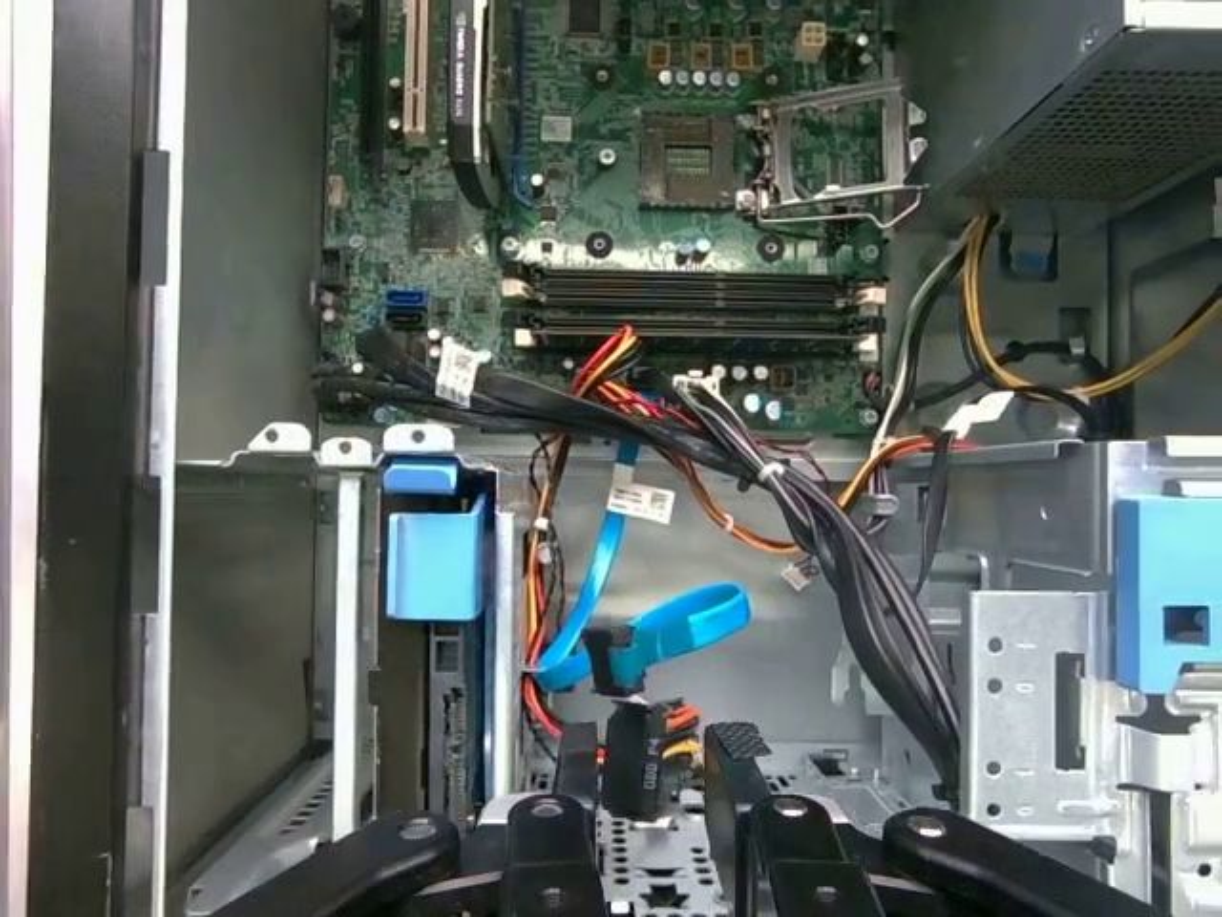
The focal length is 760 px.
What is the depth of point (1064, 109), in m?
0.232
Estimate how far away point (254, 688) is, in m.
0.269
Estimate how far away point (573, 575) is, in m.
0.338
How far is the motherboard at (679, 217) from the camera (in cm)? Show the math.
Physical span ≈ 23.9 cm
Endpoints: (325, 217), (886, 217)
Apparent span = 886 − 325 = 561 px
Distance = focal length × physical span ÷ apparent span = 760 × 23.9 ÷ 561 = 32.4 cm
